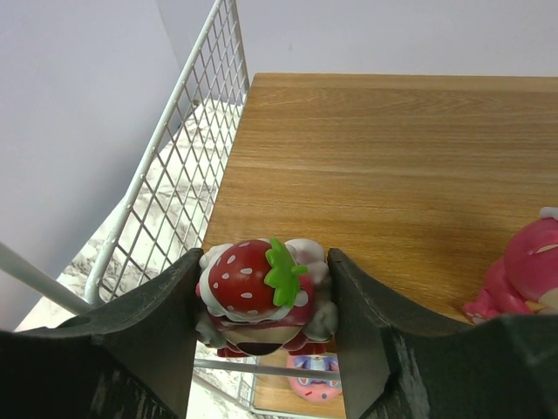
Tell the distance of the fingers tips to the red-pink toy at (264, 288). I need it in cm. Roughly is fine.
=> 5 cm
